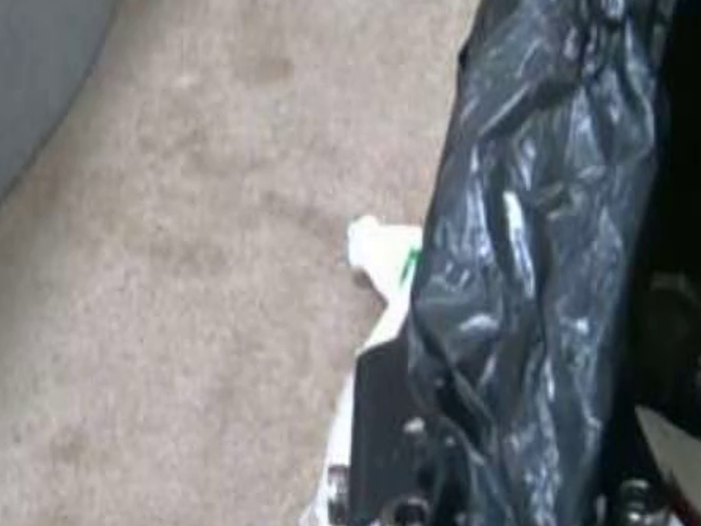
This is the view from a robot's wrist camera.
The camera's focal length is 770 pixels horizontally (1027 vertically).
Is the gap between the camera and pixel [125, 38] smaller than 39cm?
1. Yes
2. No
2.
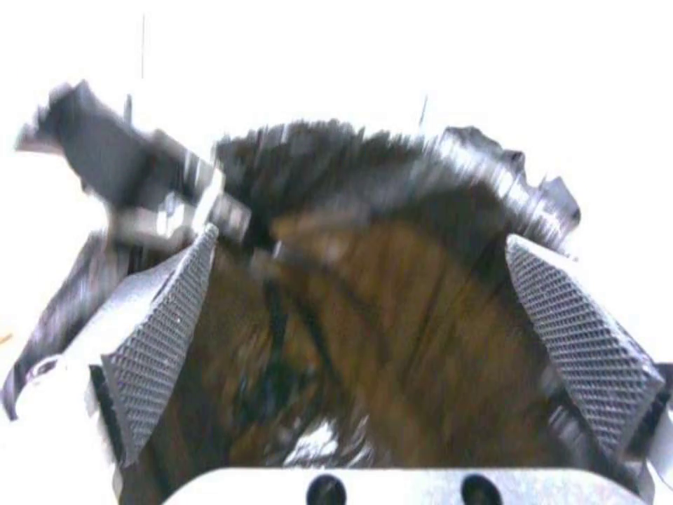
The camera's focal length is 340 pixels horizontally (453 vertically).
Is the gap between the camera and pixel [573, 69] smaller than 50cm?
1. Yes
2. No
2.
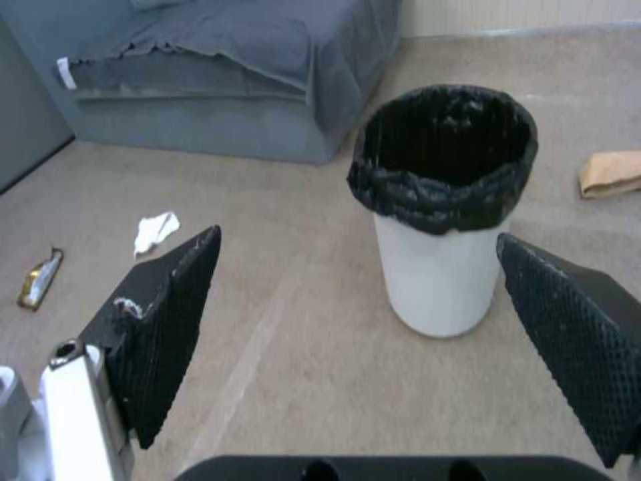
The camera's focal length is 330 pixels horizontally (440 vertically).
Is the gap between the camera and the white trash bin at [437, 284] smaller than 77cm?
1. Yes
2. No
1.
